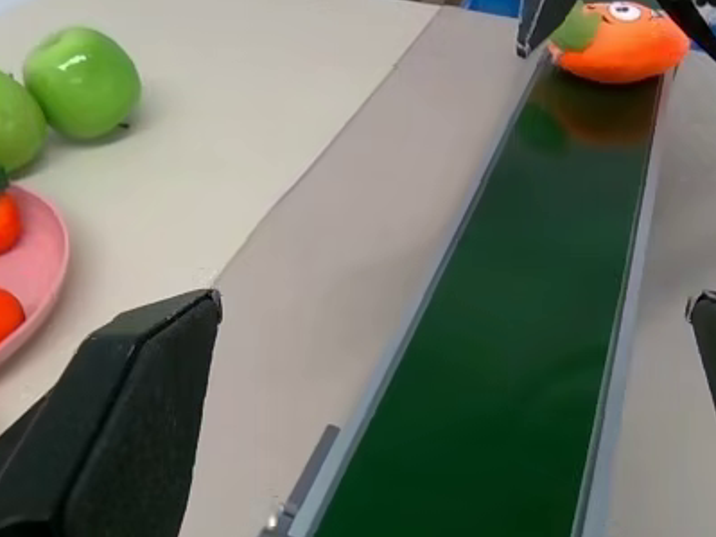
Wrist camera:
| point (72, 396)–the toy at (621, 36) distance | 0.430 m. |
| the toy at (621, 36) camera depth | 0.424 m. |
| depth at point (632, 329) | 0.276 m. |
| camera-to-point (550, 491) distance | 0.227 m. |
